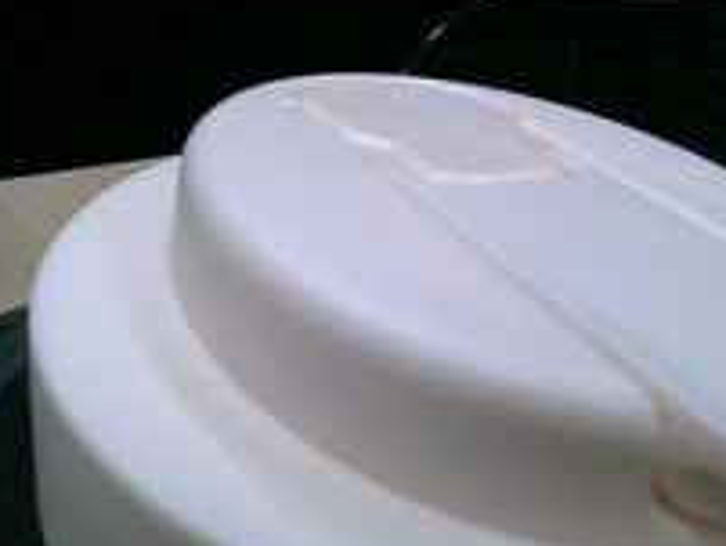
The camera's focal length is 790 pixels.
Along the viewing direction, how far away is the spot at <366, 56>? Use a full sentence.
The spot at <366, 56> sits 1.31 m from the camera.
Is the spot at <359, 34> nearer than 0.5 m to the camera or not?
no
How far off is the spot at <366, 56> from the spot at <297, 45>? Use a full sentence.
Taking depth into account, the spot at <297, 45> and the spot at <366, 56> are 0.14 m apart.
does the spot at <16, 287> exceed 0.2 m in distance from the camera
yes
Where along the depth axis is the spot at <297, 45>, counting from the camera? Use a full sentence.
The camera is separated from the spot at <297, 45> by 1.22 m.
Please tell me the depth of the spot at <677, 41> as seen from the camera. Use a full sentence.
The spot at <677, 41> is at a depth of 1.57 m.
Determine the distance from the spot at <677, 41> to the spot at <359, 34>. Use a full sentence.
distance from the spot at <677, 41> to the spot at <359, 34> is roughly 0.70 m
